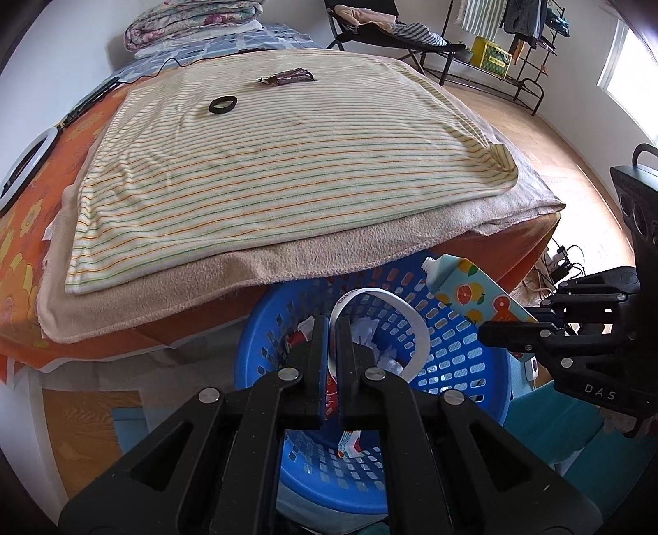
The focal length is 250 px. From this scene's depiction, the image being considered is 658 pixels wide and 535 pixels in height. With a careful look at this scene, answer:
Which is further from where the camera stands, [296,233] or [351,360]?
[296,233]

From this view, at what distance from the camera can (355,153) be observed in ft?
0.738

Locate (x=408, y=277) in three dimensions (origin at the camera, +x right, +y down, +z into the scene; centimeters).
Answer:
(8.8, 2.0, 27.4)

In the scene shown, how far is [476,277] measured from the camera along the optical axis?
140 millimetres

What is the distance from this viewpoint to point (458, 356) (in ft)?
0.850

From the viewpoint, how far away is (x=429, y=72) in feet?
4.760

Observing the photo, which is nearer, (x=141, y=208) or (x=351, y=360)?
(x=351, y=360)

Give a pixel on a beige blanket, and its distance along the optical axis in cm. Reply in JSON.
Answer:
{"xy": [312, 259], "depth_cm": 16.4}

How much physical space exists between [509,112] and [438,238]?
227.7cm

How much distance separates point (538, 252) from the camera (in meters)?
0.351

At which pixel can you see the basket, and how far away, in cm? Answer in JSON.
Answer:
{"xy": [349, 444], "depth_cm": 27.3}

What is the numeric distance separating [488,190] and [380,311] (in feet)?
0.719

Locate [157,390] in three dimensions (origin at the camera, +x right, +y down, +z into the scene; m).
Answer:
(-0.308, 0.234, 0.332)

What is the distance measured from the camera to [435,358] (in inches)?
11.72

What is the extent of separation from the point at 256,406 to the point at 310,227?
12.6 cm

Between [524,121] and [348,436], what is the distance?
252.6 centimetres

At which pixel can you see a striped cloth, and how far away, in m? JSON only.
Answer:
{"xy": [288, 164], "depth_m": 0.205}

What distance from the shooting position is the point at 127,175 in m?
0.177

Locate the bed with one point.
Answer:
[25, 247]

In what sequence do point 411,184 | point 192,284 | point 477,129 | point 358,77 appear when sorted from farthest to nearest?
1. point 358,77
2. point 477,129
3. point 411,184
4. point 192,284

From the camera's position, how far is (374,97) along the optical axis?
1.013ft
